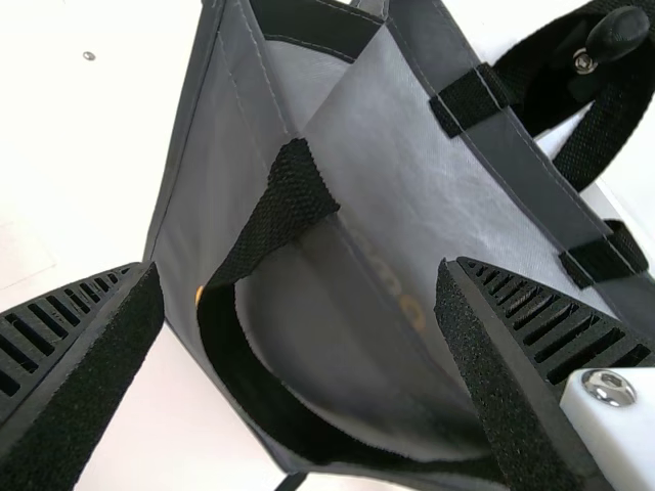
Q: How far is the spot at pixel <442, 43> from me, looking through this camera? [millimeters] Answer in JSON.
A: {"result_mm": 197}
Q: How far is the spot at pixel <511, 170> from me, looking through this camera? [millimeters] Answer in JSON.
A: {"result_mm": 213}
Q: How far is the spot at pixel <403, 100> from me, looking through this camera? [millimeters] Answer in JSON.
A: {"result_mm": 213}
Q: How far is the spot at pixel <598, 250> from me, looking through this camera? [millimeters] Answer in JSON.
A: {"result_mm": 211}
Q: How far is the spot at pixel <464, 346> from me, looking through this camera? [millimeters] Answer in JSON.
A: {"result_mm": 95}
